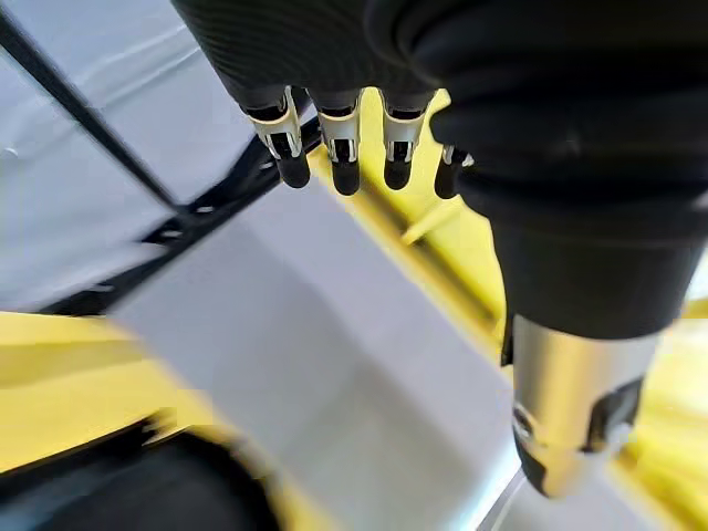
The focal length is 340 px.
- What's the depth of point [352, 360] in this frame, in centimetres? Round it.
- 83 cm.
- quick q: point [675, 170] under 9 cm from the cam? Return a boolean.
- True
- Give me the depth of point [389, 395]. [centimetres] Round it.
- 84 cm.
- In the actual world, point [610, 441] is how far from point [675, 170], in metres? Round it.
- 0.06 m.
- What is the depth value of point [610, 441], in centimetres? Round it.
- 7 cm.
